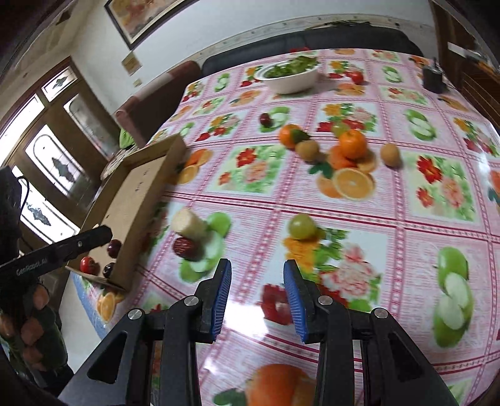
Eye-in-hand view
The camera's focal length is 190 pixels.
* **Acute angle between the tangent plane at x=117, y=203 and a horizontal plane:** 2°
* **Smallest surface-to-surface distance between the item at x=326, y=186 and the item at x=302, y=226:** 4.0 centimeters
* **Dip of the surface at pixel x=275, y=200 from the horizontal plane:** 0°
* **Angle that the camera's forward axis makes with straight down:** 45°
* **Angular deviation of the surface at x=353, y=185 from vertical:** 89°
